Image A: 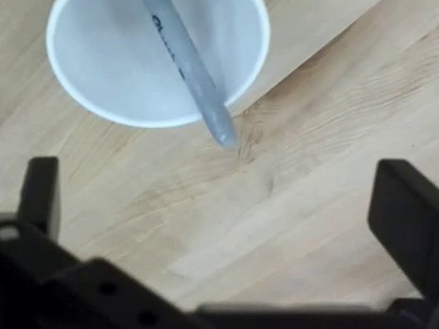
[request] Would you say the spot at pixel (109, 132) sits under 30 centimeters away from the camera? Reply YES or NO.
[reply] NO
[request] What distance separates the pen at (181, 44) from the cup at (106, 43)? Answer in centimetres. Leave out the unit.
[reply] 5.2
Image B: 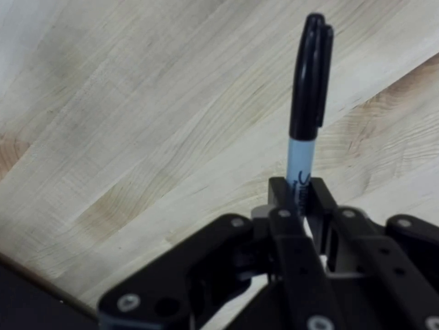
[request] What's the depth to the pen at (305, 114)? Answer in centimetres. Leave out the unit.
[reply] 14.1
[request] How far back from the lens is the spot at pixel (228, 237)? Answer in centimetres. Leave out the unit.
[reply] 11.2
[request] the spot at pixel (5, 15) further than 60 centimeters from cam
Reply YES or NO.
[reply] NO
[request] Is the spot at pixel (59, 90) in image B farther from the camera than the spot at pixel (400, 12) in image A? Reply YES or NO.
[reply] NO
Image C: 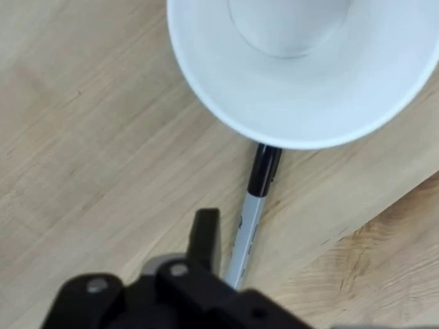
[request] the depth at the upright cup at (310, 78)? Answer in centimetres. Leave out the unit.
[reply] 21.4
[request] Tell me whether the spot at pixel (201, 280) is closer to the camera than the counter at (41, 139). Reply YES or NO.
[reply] YES
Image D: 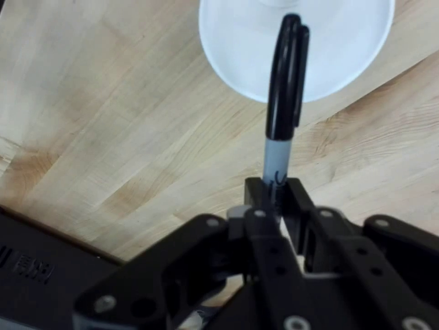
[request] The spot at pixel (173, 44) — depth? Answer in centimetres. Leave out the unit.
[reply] 28.8
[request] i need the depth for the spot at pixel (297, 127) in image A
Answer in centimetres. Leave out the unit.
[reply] 42.7
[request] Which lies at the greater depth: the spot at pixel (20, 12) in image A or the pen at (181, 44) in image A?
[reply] spot at pixel (20, 12) in image A
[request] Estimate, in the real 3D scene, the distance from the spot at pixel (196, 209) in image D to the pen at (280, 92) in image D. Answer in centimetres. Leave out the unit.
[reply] 34.2
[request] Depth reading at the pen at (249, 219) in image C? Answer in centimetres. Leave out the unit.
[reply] 28.0
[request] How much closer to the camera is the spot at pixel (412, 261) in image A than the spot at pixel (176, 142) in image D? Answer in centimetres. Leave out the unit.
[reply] 22.0
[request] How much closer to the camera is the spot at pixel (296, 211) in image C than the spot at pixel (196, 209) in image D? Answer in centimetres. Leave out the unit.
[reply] 18.0
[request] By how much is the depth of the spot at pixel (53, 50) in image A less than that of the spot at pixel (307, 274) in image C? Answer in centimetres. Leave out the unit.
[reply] 8.2
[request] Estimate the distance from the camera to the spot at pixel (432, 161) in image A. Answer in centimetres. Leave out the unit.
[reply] 47.0
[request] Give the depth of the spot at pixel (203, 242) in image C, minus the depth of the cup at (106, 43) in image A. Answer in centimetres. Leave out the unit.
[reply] -14.4
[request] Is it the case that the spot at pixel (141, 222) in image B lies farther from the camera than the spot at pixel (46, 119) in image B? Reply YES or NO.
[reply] YES
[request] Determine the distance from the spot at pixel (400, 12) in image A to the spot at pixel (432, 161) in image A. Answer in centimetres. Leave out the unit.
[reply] 14.7
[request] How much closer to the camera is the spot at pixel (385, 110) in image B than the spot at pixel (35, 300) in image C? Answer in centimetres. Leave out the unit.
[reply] 6.0
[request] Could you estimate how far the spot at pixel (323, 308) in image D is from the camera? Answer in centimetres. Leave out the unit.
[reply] 8.5
